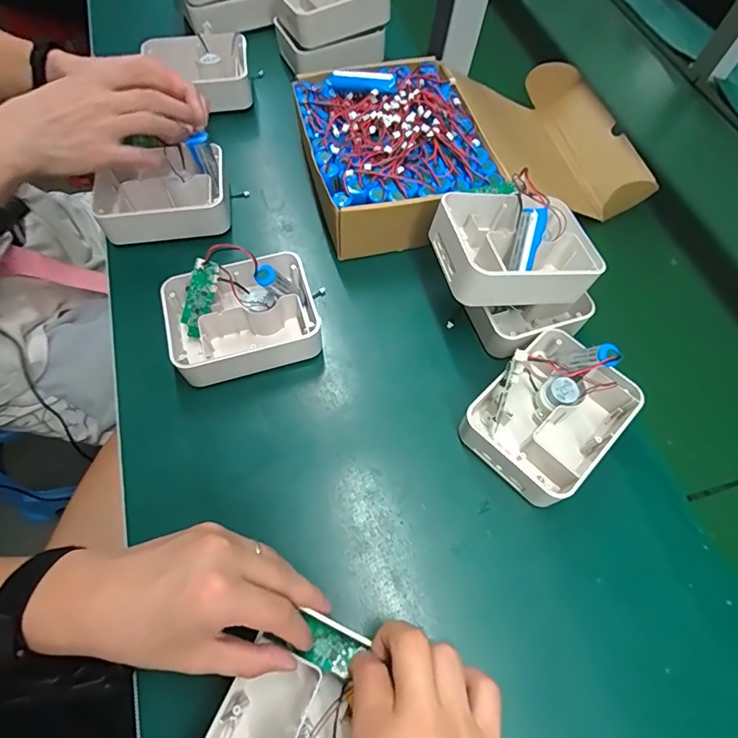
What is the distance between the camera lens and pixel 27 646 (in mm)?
252

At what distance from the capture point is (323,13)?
1.829 ft

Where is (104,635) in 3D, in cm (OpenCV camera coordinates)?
(-14.3, 14.4, 25.2)

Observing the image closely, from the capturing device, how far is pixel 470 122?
0.490m

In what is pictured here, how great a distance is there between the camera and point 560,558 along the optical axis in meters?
0.359

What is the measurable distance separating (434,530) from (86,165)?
17.33 inches

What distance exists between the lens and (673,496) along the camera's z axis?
15.49 inches

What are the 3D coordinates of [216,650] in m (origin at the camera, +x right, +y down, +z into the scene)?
(-0.087, 0.161, 0.267)

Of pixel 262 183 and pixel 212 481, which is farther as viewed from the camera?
pixel 262 183

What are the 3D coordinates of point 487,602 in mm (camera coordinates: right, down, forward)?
(87, 172, 343)

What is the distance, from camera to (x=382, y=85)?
1.570ft

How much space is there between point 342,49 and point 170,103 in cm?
27.1

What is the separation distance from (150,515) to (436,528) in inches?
8.84

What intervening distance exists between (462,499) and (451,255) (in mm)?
203

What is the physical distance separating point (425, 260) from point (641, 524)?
1.027ft

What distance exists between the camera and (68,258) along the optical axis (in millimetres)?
641

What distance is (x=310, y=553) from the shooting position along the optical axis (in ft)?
1.197

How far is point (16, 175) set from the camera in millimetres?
395

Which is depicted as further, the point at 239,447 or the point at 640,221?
the point at 640,221

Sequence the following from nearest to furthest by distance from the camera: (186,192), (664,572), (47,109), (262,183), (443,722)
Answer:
(443,722) < (664,572) < (47,109) < (186,192) < (262,183)

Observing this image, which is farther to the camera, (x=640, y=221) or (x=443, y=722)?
(x=640, y=221)

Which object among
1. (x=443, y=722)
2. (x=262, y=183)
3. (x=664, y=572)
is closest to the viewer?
(x=443, y=722)

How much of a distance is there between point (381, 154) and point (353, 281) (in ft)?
0.412
